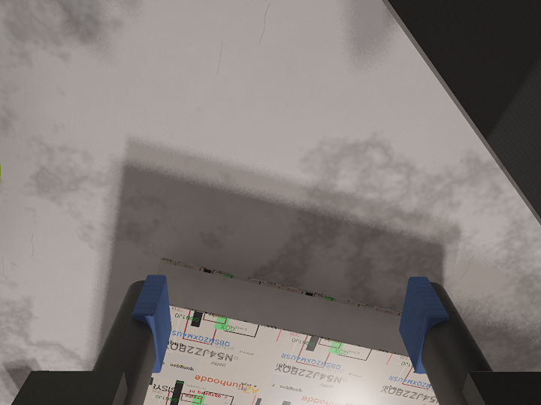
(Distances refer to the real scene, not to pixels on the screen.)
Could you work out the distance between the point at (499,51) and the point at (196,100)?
1074 millimeters.
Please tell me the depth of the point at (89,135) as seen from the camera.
191 millimeters.
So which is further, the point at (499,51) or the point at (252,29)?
The point at (499,51).
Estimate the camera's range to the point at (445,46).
1037 millimeters.
